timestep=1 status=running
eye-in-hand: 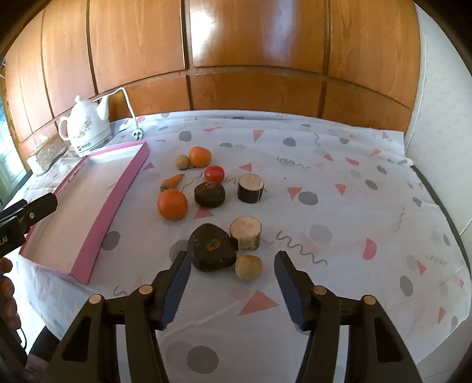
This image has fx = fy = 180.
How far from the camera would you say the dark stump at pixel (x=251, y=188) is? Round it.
23 cm

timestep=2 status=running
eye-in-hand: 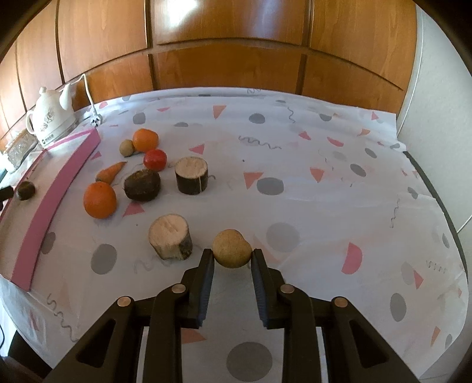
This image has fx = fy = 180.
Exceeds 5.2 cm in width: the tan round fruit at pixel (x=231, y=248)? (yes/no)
no

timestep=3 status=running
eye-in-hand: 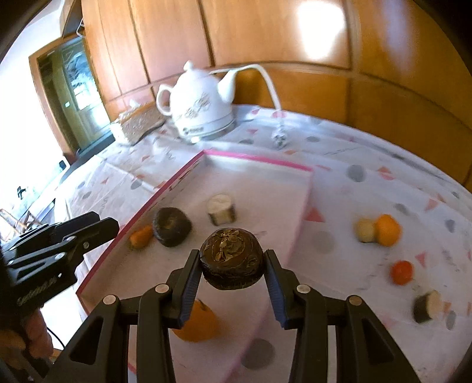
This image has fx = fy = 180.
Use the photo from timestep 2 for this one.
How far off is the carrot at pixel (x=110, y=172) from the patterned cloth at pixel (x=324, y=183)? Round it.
27 cm

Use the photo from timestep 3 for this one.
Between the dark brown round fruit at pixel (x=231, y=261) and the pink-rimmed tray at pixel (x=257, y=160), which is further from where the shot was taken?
the pink-rimmed tray

